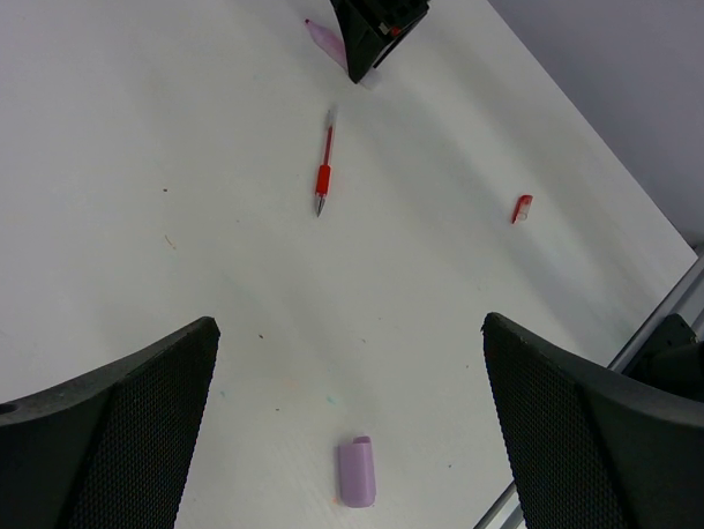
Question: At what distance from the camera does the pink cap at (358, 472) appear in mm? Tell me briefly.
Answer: 302 mm from the camera.

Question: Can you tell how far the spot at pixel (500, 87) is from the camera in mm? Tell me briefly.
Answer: The depth is 584 mm.

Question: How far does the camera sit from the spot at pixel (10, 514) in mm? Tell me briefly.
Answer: Somewhere near 62 mm.

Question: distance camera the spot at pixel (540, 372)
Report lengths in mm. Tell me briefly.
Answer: Roughly 104 mm.

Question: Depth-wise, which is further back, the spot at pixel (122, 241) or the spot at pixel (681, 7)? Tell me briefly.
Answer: I think the spot at pixel (681, 7).

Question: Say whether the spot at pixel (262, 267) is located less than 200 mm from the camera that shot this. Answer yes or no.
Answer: No

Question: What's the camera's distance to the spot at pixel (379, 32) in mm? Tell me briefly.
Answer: 411 mm or so.

